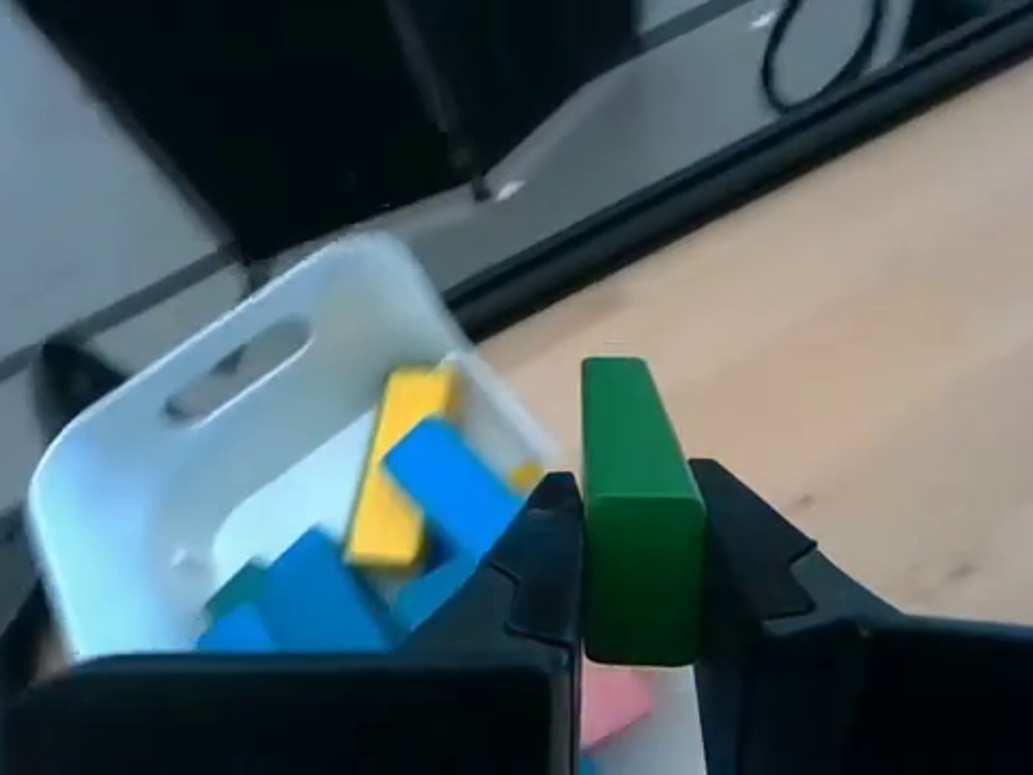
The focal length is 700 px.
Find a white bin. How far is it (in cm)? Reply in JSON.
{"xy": [192, 463], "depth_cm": 25.9}
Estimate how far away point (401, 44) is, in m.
1.168
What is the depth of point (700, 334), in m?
0.285
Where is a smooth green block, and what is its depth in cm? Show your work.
Position in the image: (638, 506)
Endpoints: (584, 512), (709, 512)
Span in the image = 709 - 584 = 125 px
Actual span ~ 1.5 cm
Distance from the camera = focal length * actual span / span in the image = 700 * 1.5 / 125 = 8.4 cm
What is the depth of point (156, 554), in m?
0.250
